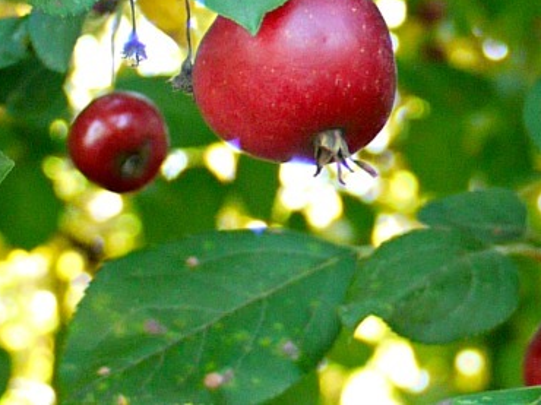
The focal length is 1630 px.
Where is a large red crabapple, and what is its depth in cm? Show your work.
Pixel: (300, 76)
Edges: (202, 113), (391, 43)
Size in the image = √((391 - 202)² + (113 - 43)²) = 202 px
Real size ≈ 4.0 cm
Depth = focal length × real size / size in the image = 1630 × 4.0 / 202 = 32.3 cm
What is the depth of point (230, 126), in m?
0.330
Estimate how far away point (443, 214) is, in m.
0.476
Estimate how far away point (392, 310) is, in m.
0.439
